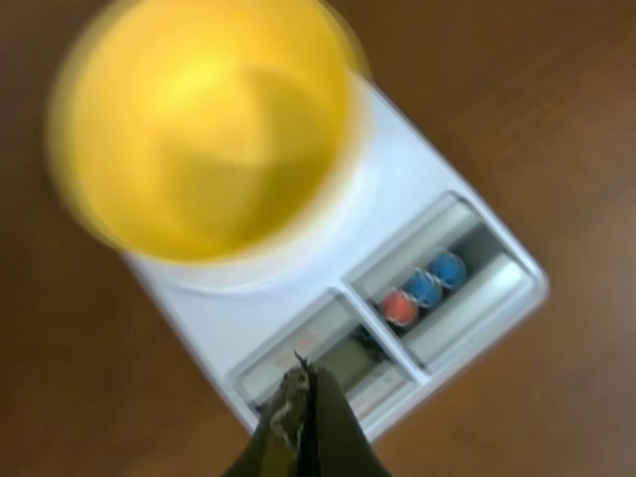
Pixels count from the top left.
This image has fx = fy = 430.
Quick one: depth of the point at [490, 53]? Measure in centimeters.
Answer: 24.1 centimeters
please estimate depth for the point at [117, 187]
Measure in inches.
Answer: 7.1 inches
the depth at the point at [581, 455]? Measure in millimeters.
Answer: 197 millimeters
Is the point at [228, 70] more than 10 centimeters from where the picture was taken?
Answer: yes
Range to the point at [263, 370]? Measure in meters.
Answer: 0.205 meters
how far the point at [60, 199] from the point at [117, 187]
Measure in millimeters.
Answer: 113 millimeters
